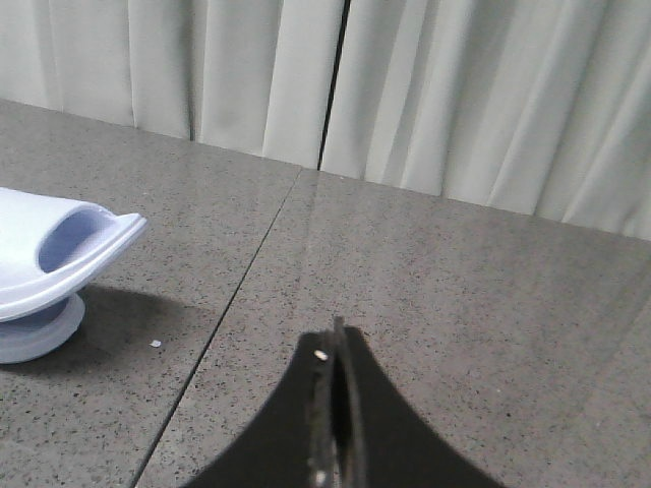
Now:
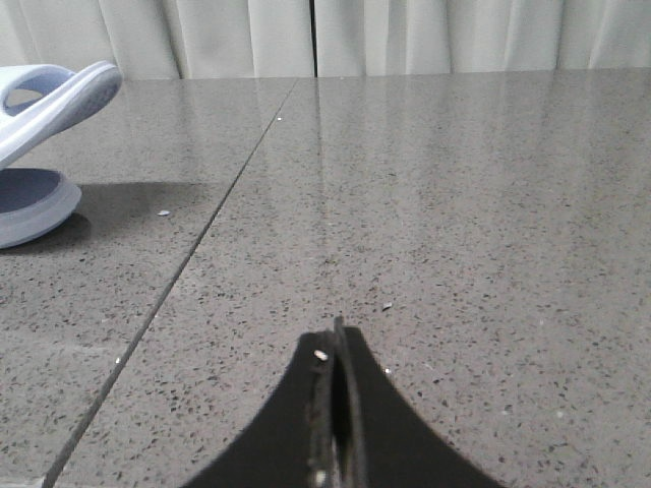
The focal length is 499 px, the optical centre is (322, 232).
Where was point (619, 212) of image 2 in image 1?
[548, 434]
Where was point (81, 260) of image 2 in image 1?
[75, 395]
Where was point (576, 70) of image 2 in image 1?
[550, 221]
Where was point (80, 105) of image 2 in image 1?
[107, 265]
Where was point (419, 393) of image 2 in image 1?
out of view
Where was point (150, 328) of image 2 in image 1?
out of view
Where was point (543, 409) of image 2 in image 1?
out of view
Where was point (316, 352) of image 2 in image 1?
on the gripper
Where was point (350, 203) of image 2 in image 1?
hidden
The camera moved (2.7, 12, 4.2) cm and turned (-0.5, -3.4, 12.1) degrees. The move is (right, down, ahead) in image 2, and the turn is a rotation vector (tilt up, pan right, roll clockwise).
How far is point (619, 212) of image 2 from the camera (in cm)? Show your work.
Match in image 1: (548, 434)
Lens distortion: small
Without the rotation = (548, 434) rotated by (0.5, 3.4, -12.1) degrees = (622, 379)
Disparity in y = 379 - 212 = 167 px
Pixels from centre = 379 - 232 = 147 px
Depth = (focal length · move down - pixels from centre · move ahead) / disparity = (499 · 12 - 147 · 4.2) / 167 = (5988 - 617.4) / 167 = 5370.6 / 167 = 32.2 cm
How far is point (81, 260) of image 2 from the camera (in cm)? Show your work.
Match in image 1: (75, 395)
Lens distortion: small
Without the rotation = (75, 395) rotated by (0.5, 3.4, -12.1) degrees = (149, 430)
Disparity in y = 430 - 260 = 170 px
Pixels from centre = 430 - 232 = 198 px
Depth = (focal length · move down - pixels from centre · move ahead) / disparity = (499 · 12 - 198 · 4.2) / 170 = (5988 - 831.6) / 170 = 5156.4 / 170 = 30.3 cm
